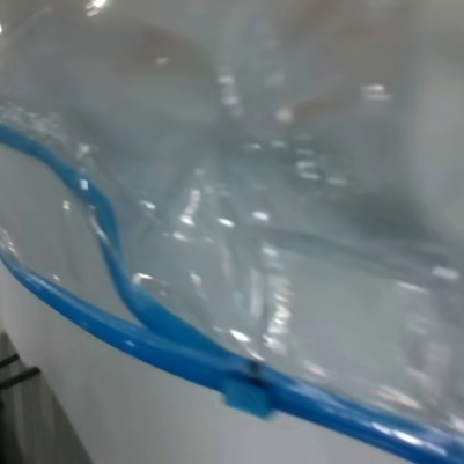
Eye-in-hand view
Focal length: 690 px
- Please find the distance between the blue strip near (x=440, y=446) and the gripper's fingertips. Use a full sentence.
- The blue strip near (x=440, y=446) sits 5.5 cm from the gripper's fingertips.
